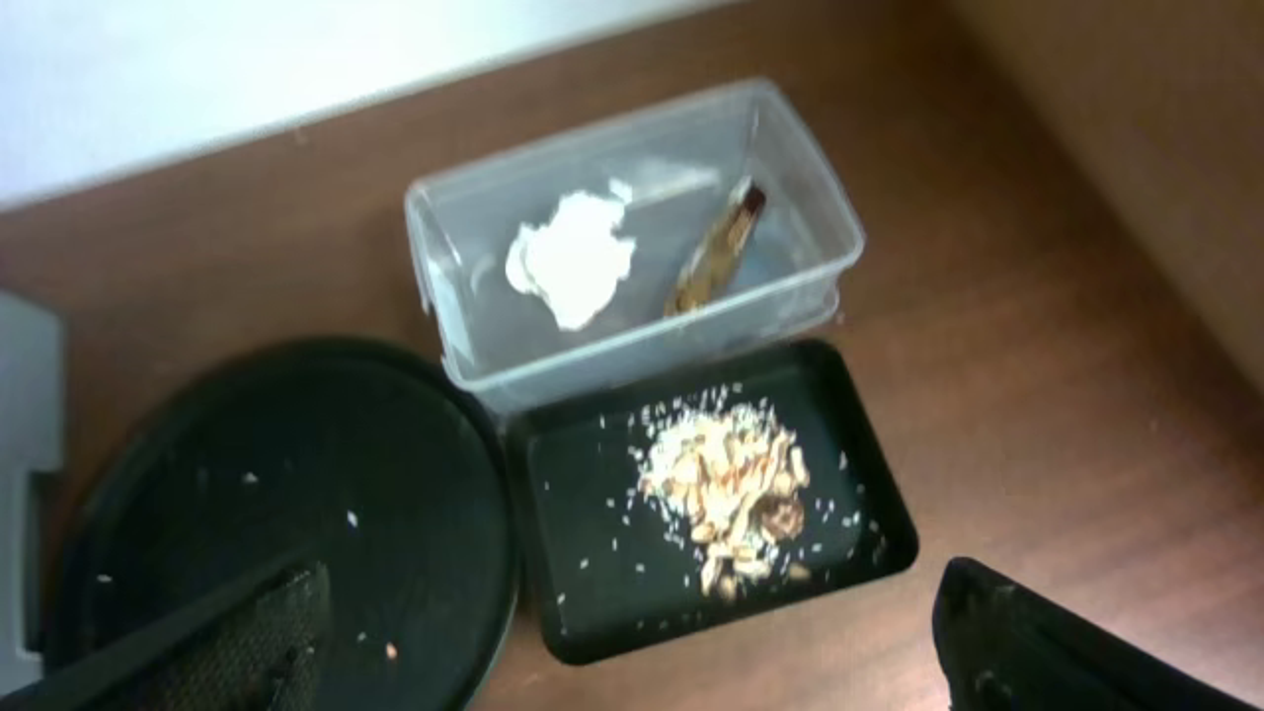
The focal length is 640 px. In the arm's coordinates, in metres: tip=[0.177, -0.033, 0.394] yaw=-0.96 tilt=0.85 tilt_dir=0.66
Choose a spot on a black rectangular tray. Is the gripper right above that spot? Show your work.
Black rectangular tray: pixel (634, 603)
Spot straight below the gripper: (654, 632)
Error right in the image ≈ -0.014 m
Error up in the image ≈ 0.020 m
Image right, in the arm's axes = (cos(yaw), sin(yaw)) = (cos(-0.96), sin(-0.96)) = (0.574, -0.819)
Image up, in the arm's axes = (-sin(yaw), cos(yaw)) = (0.819, 0.574)
Move = error right * image right + error up * image up = -0.014 * (0.574, -0.819) + 0.020 * (0.819, 0.574) = (0.008, 0.023) m
New position = tip + move = (0.177, -0.033) + (0.008, 0.023) = (0.185, -0.010) m
Distance to move = sqrt(0.008^2 + 0.023^2) = 0.024 m
Lined up (within 0.02 m)? 0.024 >= 0.02, so no
